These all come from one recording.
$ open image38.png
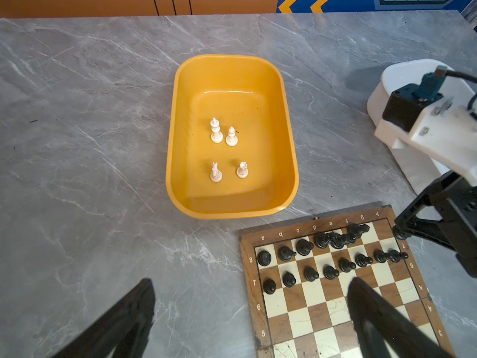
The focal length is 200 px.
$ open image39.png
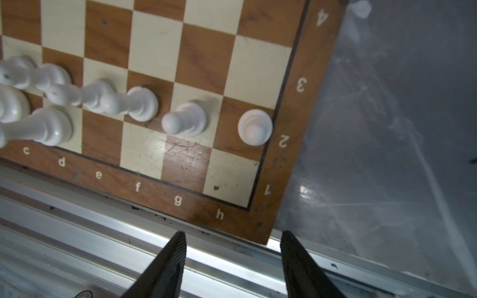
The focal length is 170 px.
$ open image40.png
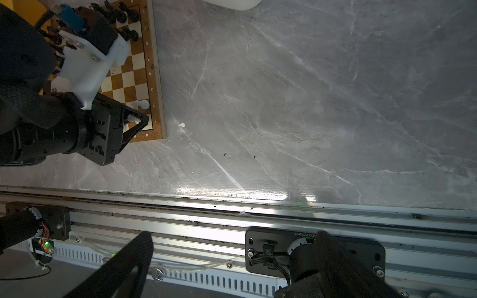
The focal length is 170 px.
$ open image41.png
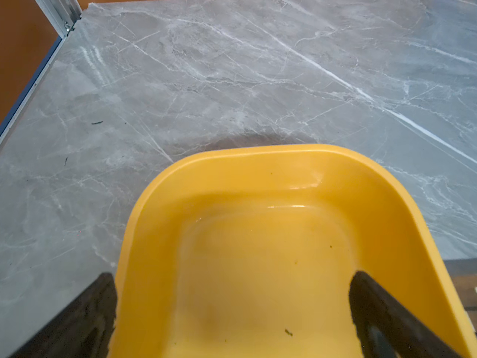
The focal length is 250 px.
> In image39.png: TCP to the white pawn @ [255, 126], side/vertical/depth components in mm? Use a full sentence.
Along the gripper's own axes, the white pawn @ [255, 126] is offset from the fingertips by 11 millimeters to the right, 60 millimeters up and 10 millimeters forward.
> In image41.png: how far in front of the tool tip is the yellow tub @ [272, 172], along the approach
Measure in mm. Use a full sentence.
The forward offset of the yellow tub @ [272, 172] from the gripper's fingertips along the gripper's pointing direction is 91 millimeters.
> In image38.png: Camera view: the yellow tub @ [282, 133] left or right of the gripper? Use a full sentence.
To line up with the yellow tub @ [282, 133], the gripper must shift right.
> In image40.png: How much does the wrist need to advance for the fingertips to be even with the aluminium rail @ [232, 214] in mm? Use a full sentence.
Ignoring sideways offset, the aluminium rail @ [232, 214] is ahead of the fingertips along the tool axis by 157 millimeters.
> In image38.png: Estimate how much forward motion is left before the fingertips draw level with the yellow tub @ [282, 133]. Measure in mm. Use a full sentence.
Only counting the approach direction, the yellow tub @ [282, 133] is forward of the fingertip plane by 234 millimeters.
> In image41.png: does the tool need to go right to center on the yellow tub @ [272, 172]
yes
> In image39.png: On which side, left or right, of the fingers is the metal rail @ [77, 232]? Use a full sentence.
In the photo, the metal rail @ [77, 232] is found to the left of the gripper.
